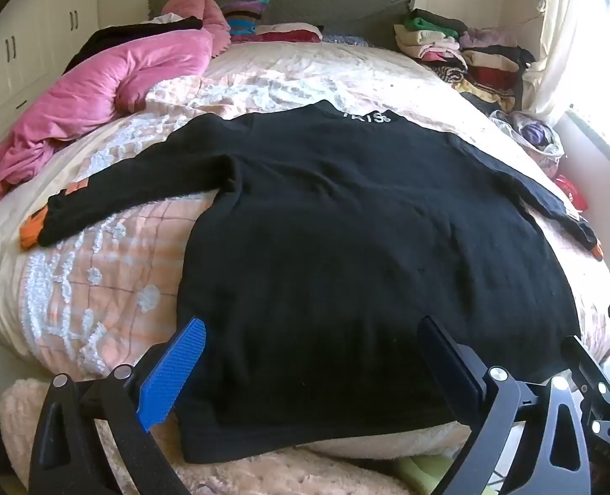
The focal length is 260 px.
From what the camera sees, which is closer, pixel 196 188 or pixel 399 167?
pixel 196 188

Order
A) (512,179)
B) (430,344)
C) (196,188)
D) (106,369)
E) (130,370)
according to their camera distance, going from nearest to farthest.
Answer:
(130,370) < (430,344) < (106,369) < (196,188) < (512,179)

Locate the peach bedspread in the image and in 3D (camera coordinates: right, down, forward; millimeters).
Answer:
(111, 282), at (-172, 31, 182)

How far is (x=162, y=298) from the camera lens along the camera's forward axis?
0.581 ft

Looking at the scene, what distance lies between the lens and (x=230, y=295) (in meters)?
0.171

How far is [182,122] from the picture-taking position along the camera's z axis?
36.8 cm

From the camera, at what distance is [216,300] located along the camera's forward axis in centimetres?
16.9

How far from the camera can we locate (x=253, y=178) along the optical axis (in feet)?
0.816

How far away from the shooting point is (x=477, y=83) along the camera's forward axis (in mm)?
1175

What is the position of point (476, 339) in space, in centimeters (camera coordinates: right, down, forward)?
(13.8, 7.5, 16.6)

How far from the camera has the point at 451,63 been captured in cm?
114.3

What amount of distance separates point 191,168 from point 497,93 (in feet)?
6.509

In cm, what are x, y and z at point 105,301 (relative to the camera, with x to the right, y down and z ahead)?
(-17.3, 4.7, 17.1)

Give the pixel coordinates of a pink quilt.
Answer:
(111, 89)

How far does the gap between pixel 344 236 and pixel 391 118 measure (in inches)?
12.63

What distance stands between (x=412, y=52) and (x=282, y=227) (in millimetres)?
1805

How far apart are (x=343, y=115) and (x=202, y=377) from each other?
1.335 feet

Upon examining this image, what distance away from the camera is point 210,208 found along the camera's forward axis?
0.682ft

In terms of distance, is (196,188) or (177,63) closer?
(196,188)
